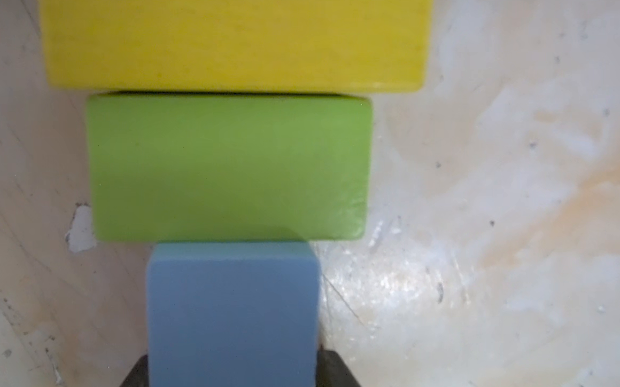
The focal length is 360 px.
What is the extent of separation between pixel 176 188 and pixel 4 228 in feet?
0.18

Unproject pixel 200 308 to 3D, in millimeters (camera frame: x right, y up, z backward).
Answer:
(-19, -19, -60)

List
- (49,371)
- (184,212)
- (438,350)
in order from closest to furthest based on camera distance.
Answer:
(184,212), (49,371), (438,350)

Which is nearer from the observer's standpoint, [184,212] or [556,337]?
[184,212]

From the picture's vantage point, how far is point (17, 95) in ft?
0.22

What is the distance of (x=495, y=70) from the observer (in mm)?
95

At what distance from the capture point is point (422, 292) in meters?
0.10

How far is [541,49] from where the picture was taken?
0.316 feet

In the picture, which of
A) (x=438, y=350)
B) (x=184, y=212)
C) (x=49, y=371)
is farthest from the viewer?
(x=438, y=350)

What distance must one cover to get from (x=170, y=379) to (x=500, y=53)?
0.321 feet

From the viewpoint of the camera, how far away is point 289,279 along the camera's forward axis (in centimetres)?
6.3

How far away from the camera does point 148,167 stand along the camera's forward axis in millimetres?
56

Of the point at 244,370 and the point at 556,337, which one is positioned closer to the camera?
the point at 244,370

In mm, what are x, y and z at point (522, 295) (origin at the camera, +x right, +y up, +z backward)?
(55, -25, -112)

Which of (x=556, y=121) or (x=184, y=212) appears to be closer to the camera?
(x=184, y=212)

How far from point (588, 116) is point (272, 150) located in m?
0.09

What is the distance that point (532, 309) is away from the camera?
11.4cm

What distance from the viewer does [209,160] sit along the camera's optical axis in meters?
0.06

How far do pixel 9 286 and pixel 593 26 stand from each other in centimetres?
15.3

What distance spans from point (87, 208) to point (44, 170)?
0.01m

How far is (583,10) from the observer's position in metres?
0.10

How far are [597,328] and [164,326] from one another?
0.12 metres

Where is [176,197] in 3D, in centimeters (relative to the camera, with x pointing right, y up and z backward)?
(-2.3, -0.1, -5.9)
